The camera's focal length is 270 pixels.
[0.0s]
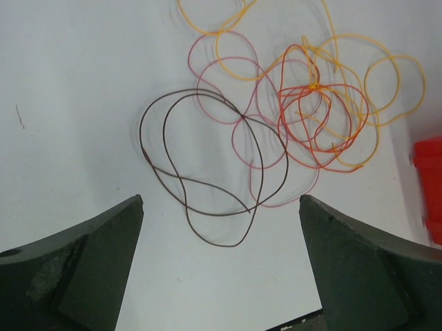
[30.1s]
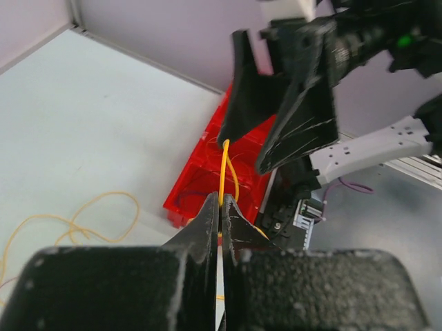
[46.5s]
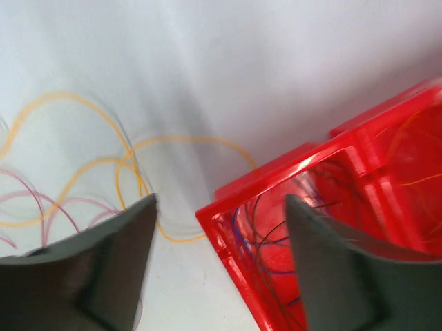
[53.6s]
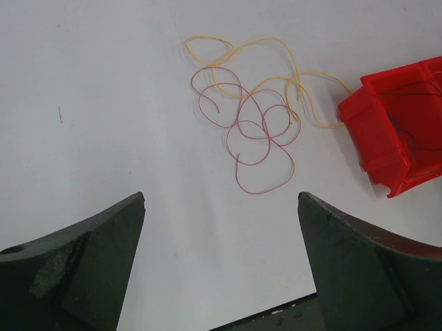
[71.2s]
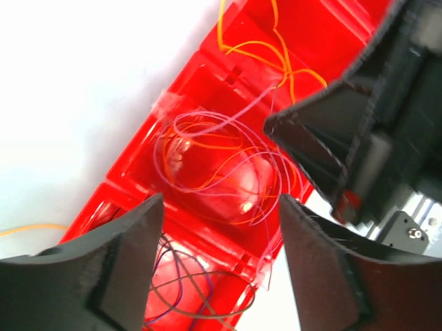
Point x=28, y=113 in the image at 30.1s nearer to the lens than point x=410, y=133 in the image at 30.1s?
no

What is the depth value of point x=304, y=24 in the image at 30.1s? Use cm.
21.5

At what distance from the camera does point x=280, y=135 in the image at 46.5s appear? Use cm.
25.5

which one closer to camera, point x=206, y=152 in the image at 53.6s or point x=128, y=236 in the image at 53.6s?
point x=128, y=236 in the image at 53.6s

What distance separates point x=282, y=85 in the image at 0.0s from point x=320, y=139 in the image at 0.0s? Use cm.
8.4

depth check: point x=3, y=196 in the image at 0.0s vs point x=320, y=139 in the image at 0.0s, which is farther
point x=320, y=139 in the image at 0.0s

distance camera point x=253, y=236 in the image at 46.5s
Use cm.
26.9

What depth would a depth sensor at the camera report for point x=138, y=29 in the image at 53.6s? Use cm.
42.0

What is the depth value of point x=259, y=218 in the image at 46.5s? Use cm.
26.6

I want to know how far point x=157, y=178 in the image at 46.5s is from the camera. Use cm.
26.0

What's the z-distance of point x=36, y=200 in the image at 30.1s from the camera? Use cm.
51.9

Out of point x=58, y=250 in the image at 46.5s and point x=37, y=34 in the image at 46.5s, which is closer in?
point x=58, y=250 in the image at 46.5s

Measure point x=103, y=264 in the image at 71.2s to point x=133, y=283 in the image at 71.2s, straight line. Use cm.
2.8

